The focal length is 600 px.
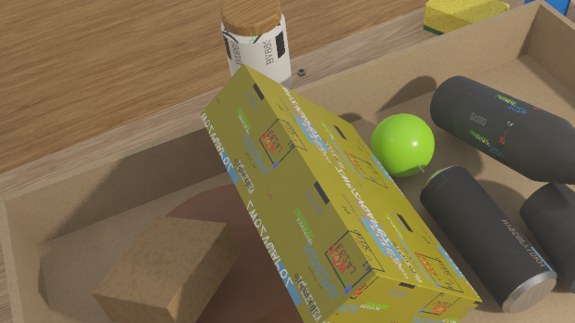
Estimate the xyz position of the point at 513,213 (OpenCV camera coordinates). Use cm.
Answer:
(21.7, 4.9, 57.0)

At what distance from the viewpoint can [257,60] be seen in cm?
61.3

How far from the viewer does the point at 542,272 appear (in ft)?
1.541

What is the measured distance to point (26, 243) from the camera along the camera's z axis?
561mm

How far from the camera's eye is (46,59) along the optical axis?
1.975 m

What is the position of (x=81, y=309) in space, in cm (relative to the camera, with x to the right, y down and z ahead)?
(-18.4, 13.2, 54.9)

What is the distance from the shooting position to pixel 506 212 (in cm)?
57.1

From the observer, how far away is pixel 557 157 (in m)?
0.483

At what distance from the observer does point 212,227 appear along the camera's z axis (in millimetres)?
512

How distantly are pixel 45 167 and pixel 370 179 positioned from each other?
1.217 feet

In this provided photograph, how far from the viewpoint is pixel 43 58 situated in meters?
1.984

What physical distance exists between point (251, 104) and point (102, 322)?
237mm

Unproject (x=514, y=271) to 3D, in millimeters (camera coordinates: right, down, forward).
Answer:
(181, 88, 475)

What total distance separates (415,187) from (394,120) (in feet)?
0.242

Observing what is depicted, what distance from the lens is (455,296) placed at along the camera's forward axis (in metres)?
0.442
